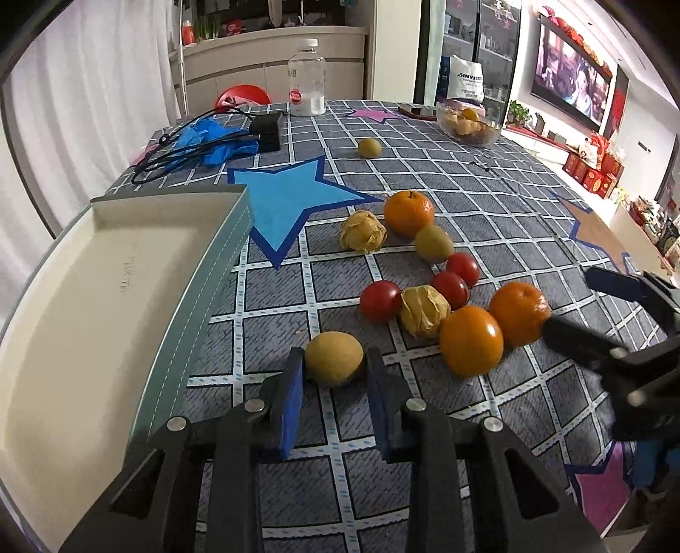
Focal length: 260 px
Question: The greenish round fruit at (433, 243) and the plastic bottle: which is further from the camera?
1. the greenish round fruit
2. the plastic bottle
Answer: 2

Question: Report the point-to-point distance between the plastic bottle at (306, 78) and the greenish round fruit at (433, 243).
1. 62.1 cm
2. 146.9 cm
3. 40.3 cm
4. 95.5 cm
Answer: 3

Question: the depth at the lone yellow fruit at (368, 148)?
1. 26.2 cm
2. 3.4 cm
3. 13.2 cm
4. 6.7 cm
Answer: 1

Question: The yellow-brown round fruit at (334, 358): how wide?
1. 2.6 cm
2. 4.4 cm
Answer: 1

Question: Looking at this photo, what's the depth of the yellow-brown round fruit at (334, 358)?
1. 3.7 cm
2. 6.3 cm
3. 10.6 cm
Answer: 3

